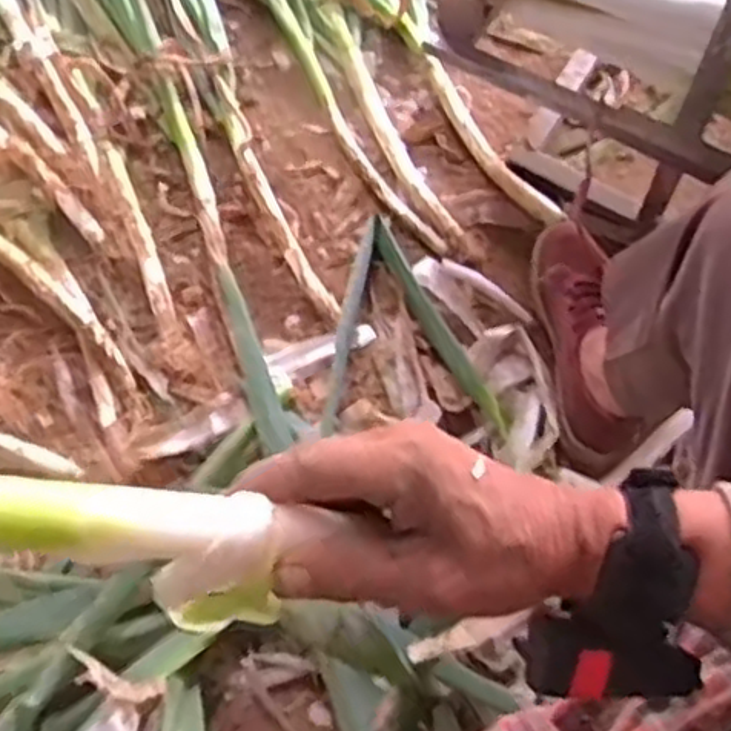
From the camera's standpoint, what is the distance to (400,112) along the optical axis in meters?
1.01

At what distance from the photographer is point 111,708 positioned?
2.472 ft

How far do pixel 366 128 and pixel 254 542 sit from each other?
70.2cm

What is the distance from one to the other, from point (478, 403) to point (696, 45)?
0.38 meters

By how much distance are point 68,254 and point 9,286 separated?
6.3 cm

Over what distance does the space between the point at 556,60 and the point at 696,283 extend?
553 millimetres

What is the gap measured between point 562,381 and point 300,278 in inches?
10.93

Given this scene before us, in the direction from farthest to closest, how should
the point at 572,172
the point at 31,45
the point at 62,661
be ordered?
1. the point at 31,45
2. the point at 572,172
3. the point at 62,661

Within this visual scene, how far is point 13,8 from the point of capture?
103.5 centimetres

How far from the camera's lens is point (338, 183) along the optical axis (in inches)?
38.67

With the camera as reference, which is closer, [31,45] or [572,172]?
[572,172]

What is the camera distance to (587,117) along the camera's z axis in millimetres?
784

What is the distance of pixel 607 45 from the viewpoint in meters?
0.76

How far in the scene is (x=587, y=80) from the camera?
973 millimetres

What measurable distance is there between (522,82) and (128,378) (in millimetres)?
455

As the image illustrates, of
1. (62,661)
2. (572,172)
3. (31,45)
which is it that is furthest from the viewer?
(31,45)

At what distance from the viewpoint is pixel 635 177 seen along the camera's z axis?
0.97 m

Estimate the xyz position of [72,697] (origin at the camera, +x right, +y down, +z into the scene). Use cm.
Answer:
(-23.5, 26.7, 83.8)

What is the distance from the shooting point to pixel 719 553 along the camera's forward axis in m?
0.37

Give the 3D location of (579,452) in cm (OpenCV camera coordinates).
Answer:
(20.1, 7.8, 86.2)

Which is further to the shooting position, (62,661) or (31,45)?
(31,45)

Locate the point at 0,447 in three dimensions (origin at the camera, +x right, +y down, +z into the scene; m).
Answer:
(-0.316, 0.066, 0.873)
